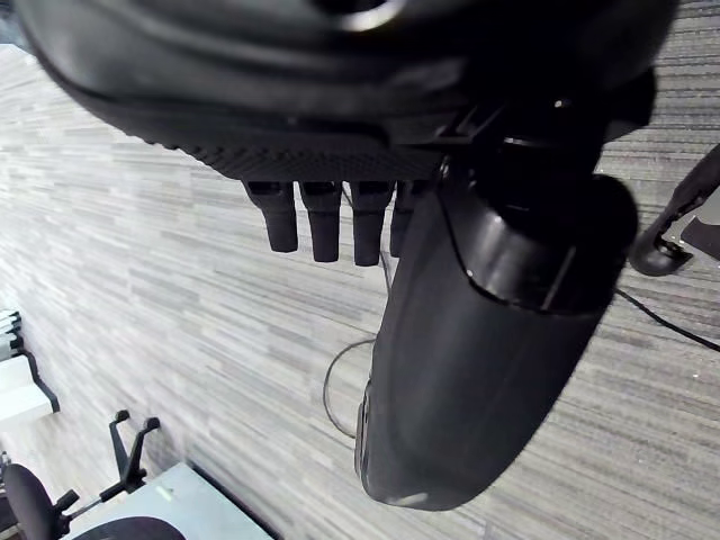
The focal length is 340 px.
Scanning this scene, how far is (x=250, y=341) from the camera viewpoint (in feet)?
3.501

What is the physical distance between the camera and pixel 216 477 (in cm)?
141.8

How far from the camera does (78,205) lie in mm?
1591

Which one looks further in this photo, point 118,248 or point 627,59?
point 118,248

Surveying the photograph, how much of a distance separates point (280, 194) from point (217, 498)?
5.362ft

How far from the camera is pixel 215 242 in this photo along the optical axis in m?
1.045

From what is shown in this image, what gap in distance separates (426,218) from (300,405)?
1.025 metres

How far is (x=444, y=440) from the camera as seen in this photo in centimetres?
7.7

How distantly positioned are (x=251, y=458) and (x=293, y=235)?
1.313m

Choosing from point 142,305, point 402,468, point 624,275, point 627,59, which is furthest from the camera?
point 142,305

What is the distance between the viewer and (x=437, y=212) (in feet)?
0.206

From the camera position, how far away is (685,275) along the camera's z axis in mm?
453

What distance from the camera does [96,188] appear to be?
144.1 cm

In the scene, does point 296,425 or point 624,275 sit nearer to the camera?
point 624,275

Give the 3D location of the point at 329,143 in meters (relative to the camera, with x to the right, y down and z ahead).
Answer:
(-0.008, -0.026, 0.061)

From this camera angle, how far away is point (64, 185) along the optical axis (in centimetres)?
162.6

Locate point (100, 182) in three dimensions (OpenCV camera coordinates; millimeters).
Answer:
(-1117, -425, 1397)

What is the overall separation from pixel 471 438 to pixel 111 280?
1.924m

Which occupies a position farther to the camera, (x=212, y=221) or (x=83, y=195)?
(x=83, y=195)

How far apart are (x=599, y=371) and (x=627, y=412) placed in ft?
0.233

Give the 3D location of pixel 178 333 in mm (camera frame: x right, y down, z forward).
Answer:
(-755, 182, 1324)

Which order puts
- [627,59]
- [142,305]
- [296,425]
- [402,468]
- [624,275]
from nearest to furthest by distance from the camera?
[627,59], [402,468], [624,275], [296,425], [142,305]

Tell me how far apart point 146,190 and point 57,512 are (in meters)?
1.253
